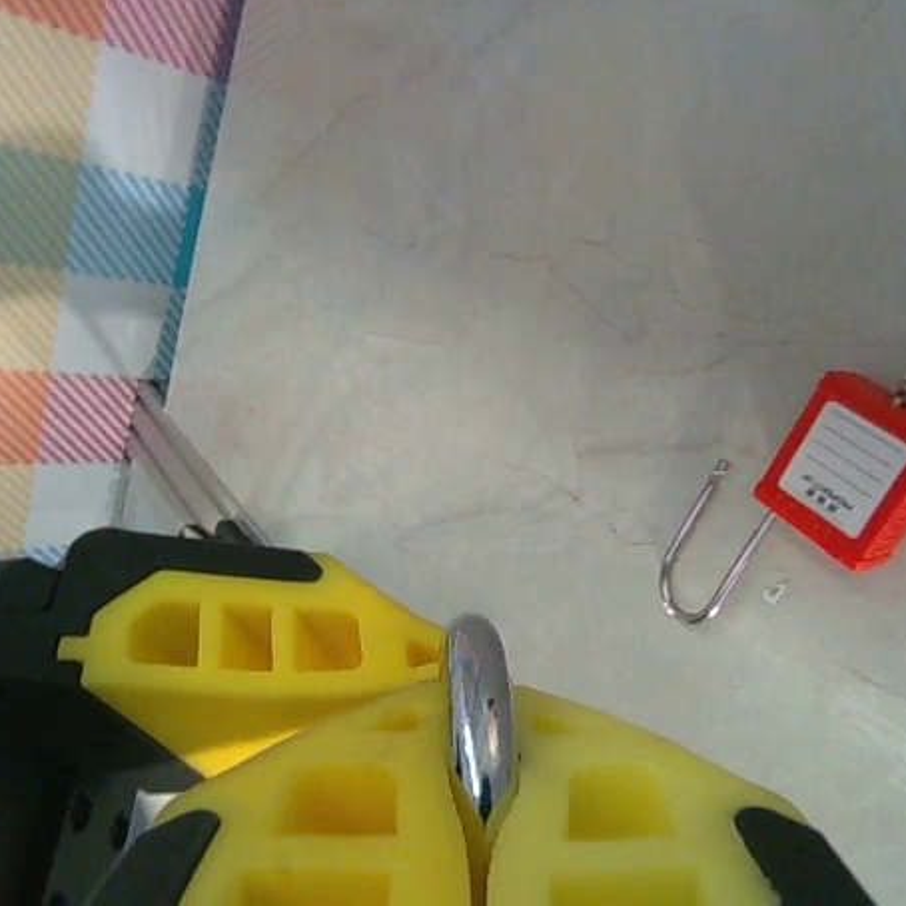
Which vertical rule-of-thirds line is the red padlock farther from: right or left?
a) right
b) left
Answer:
b
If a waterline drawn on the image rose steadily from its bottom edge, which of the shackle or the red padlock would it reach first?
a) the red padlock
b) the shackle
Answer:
b
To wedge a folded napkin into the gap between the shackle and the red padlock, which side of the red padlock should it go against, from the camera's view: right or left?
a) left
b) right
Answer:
a
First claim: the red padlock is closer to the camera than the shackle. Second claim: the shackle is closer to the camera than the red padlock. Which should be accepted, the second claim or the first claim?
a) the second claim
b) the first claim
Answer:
a
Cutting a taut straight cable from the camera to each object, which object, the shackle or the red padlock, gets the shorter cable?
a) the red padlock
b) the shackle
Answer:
b
